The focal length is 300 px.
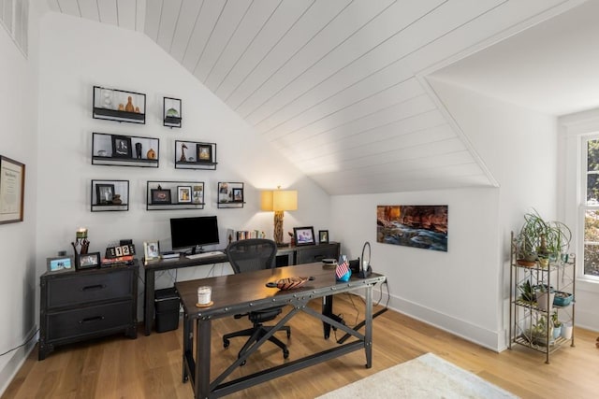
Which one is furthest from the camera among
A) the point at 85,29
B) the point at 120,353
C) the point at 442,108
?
the point at 85,29

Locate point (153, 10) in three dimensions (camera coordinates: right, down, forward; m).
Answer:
(-1.41, -1.83, 2.93)

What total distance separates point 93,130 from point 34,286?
5.32ft

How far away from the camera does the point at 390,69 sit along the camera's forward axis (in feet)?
6.98

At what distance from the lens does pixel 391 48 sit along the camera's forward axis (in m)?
1.97

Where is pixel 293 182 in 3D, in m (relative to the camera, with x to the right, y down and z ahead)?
(-0.09, -0.25, 4.48)

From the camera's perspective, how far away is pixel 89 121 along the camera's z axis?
318 cm

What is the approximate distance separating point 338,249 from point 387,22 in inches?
127

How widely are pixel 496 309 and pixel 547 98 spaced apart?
6.44ft

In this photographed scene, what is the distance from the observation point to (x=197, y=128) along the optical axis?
3771mm

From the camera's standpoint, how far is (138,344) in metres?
2.85

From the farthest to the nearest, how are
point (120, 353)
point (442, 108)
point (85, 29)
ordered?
1. point (85, 29)
2. point (120, 353)
3. point (442, 108)

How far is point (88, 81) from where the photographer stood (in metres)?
3.18

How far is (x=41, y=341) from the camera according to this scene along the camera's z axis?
8.34 ft

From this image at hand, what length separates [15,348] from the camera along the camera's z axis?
7.80 ft

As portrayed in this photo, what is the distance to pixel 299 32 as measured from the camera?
2211 millimetres

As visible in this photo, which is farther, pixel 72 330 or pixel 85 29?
pixel 85 29

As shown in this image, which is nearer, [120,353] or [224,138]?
[120,353]

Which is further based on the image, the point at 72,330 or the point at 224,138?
the point at 224,138

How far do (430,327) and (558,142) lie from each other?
248 centimetres

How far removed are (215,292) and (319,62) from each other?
1.88 m

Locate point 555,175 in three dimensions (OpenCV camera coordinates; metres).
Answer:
(2.85, -0.27, 3.37)

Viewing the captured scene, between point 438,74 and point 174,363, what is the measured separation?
299cm
